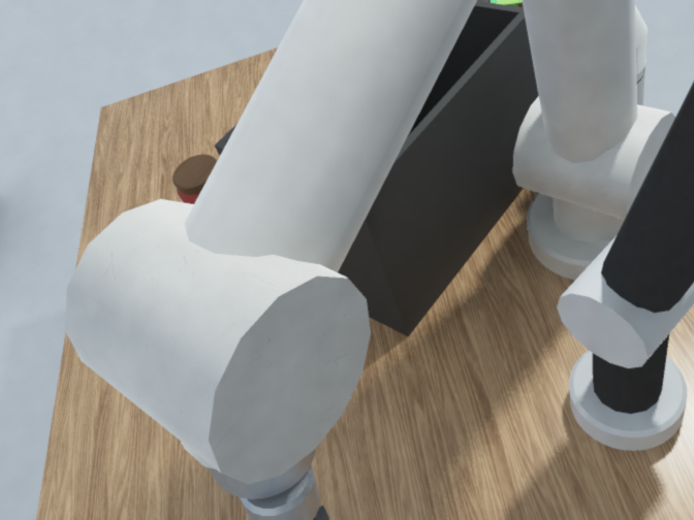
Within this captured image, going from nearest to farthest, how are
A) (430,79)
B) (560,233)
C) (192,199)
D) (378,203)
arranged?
(430,79)
(378,203)
(560,233)
(192,199)

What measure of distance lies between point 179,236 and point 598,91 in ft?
1.328

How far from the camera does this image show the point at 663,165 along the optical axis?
398mm

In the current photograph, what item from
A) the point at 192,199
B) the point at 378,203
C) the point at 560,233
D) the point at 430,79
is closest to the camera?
the point at 430,79

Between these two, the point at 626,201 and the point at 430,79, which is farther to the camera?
the point at 626,201

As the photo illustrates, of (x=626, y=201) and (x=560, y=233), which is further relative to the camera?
(x=560, y=233)

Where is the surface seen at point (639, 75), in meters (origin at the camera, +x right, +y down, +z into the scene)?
(0.303, -0.191, 0.737)

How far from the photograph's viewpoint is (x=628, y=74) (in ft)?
1.947

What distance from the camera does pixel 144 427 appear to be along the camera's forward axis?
800mm

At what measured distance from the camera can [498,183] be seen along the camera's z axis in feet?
2.688

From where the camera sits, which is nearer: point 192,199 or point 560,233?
point 560,233

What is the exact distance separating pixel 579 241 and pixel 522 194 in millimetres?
132

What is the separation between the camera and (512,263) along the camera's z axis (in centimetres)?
81.0

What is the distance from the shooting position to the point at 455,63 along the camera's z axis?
85.2 centimetres

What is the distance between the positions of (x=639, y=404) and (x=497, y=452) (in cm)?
13.7

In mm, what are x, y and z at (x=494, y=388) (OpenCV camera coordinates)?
(149, 131, 717)

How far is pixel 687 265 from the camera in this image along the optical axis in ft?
1.452

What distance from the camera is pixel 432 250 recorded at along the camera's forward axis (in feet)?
2.477

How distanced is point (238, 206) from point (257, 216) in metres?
0.011

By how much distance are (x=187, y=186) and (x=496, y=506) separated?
1.658 ft

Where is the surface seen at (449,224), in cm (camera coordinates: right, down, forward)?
(11.1, -3.9, 76.5)

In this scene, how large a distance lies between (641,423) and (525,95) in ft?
1.230

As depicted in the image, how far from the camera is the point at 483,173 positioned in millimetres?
784
